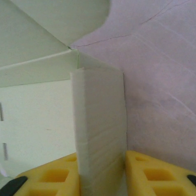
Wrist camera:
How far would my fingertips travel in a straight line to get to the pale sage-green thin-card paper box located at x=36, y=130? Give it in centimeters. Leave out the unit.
8
